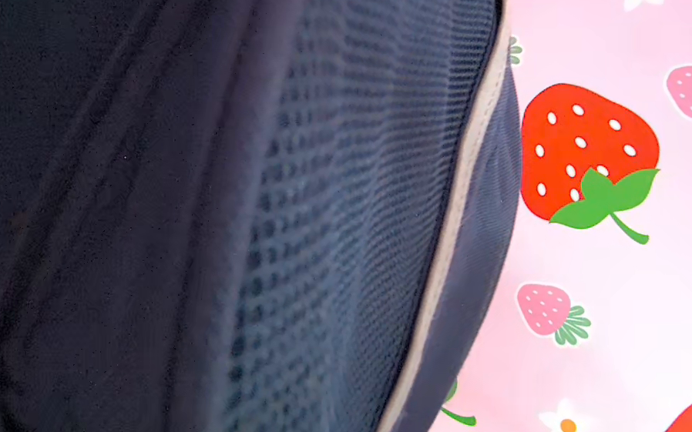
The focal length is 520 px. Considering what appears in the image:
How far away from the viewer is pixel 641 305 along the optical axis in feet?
2.300

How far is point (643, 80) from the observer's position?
72.5 cm

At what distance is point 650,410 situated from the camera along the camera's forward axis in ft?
2.260

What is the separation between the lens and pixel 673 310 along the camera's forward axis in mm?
689

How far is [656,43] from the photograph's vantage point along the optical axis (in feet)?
2.374

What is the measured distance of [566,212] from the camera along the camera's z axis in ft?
2.431

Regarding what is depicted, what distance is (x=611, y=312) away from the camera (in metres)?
0.712

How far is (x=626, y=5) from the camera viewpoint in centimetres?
74.1

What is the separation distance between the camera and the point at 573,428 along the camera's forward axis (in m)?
0.716
